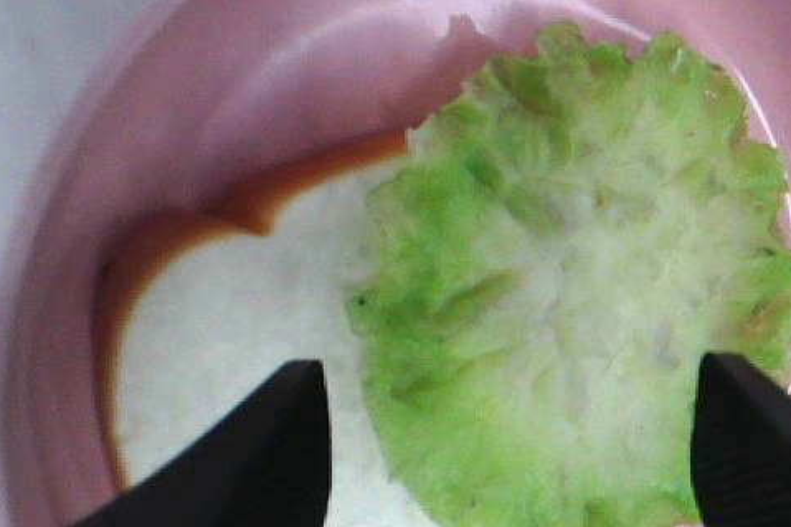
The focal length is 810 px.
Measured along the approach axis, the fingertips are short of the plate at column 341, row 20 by 0.06m.
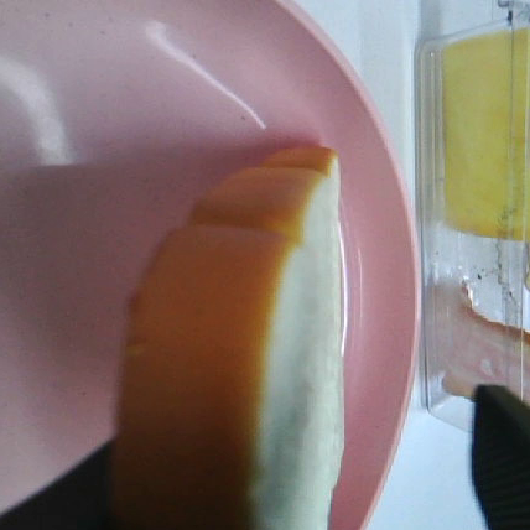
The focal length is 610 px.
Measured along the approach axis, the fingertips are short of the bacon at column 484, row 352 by 0.14m.
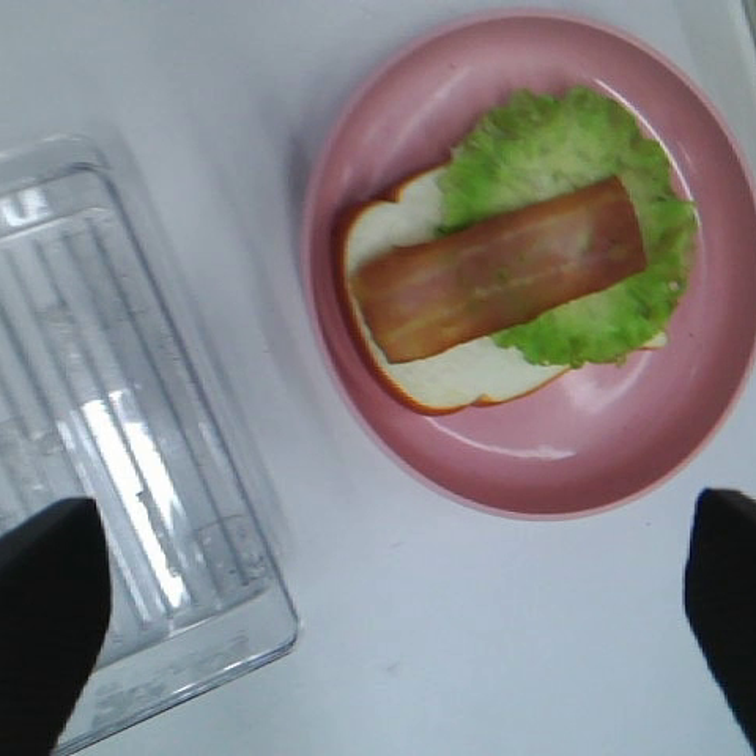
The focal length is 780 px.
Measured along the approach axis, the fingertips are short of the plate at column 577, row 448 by 0.22m.
